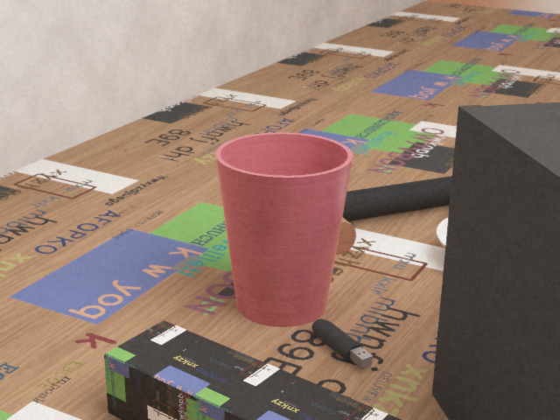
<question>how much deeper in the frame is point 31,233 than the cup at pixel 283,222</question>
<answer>6.6 in.</answer>
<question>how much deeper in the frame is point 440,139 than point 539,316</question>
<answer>22.3 in.</answer>
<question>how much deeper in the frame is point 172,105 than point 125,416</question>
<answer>22.4 in.</answer>
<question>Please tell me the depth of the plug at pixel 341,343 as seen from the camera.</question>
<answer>21.5 in.</answer>
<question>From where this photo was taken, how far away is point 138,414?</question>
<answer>18.8 in.</answer>
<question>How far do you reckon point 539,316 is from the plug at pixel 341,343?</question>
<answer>7.2 in.</answer>
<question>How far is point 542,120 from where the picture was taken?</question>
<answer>17.0 in.</answer>
